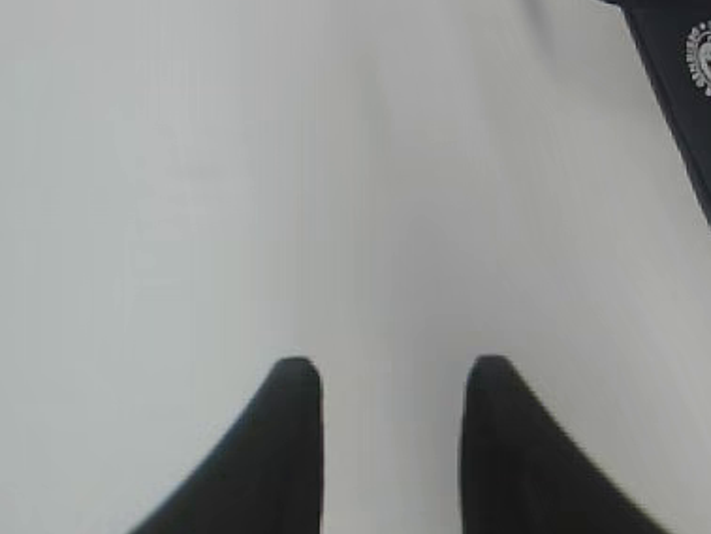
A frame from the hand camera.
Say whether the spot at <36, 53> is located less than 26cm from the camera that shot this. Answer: no
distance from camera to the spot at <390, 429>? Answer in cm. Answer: roughly 43cm
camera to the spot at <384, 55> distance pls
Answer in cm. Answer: roughly 46cm
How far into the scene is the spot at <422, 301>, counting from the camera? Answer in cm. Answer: roughly 44cm
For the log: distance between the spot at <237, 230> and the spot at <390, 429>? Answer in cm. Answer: roughly 12cm
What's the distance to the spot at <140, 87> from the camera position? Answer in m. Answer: roughly 0.47m
